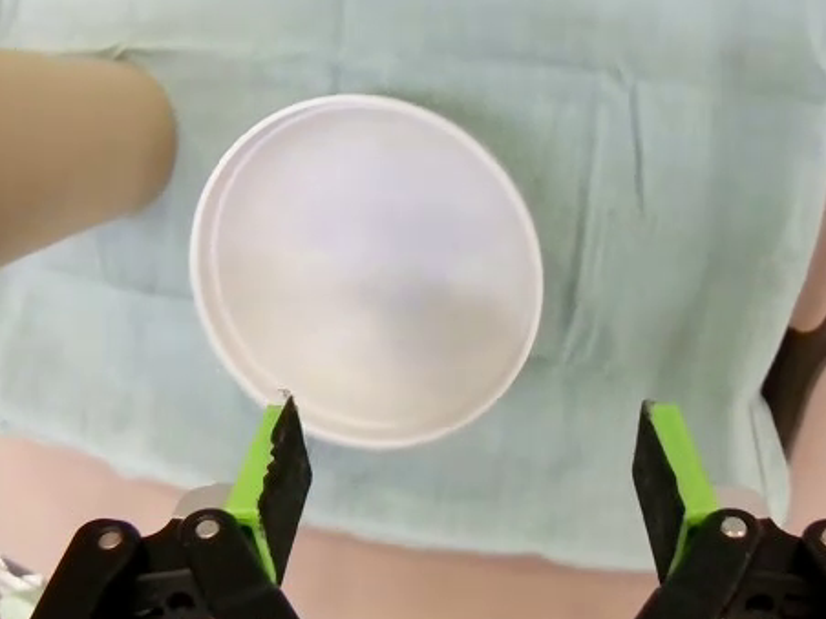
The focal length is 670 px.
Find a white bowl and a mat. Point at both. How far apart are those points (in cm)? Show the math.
White bowl: at (366, 267), depth: about 24.9 cm
Mat: at (600, 4), depth: about 21.8 cm
Offset in the image plane: about 12.5 cm
Depth offset = 24.9 - 21.8 = 3.1 cm
Total distance = sqrt(offset in the image plane^2 + depth offset^2) = sqrt(12.5^2 + 3.1^2) = 12.9 cm
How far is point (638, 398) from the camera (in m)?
0.244
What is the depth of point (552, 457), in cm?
24.9
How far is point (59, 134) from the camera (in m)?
0.178
